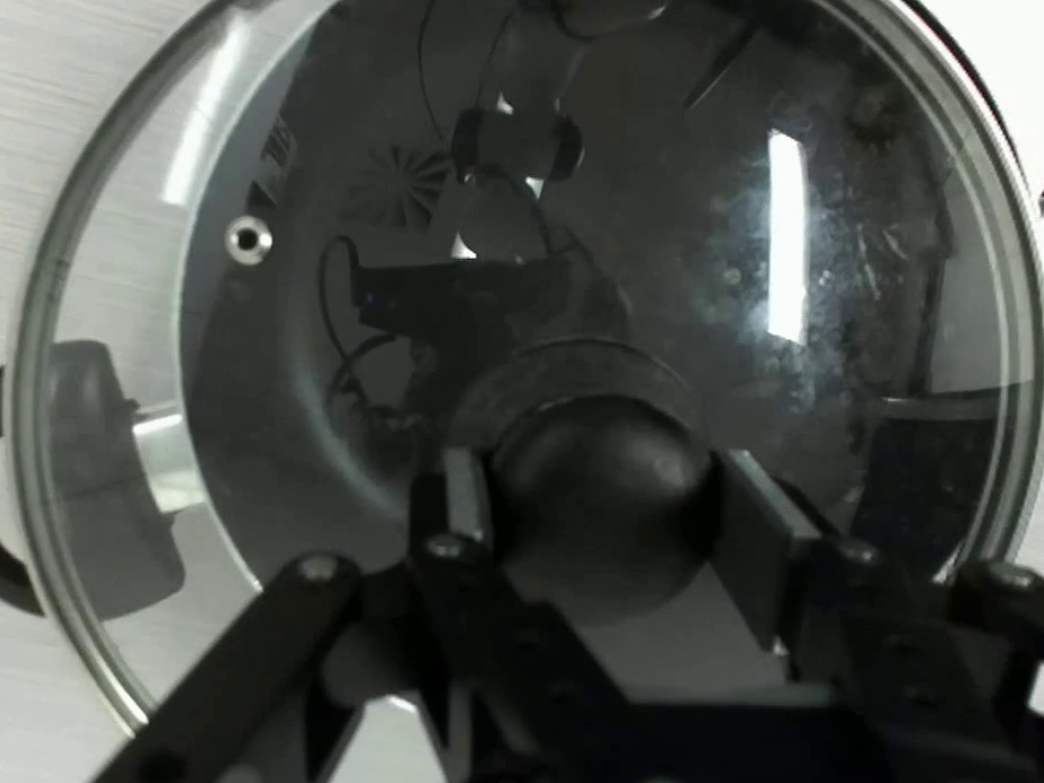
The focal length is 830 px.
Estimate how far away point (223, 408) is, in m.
0.206
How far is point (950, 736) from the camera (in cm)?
8.3
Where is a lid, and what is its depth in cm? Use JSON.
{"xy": [407, 193], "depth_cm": 19.5}
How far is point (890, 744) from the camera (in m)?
0.081
